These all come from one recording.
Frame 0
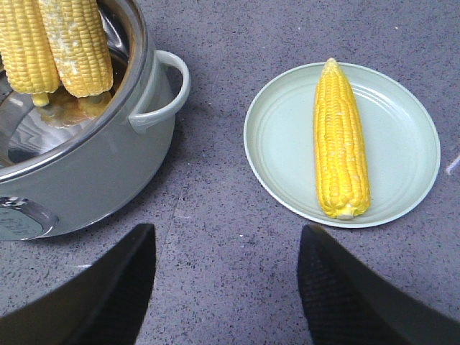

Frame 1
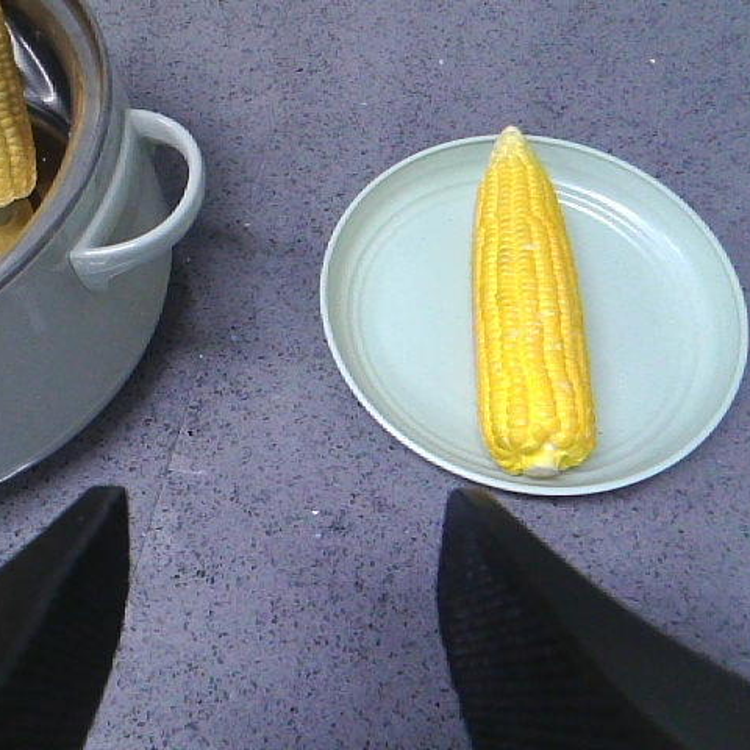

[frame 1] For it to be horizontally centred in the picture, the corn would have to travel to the left.
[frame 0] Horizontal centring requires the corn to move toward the left.
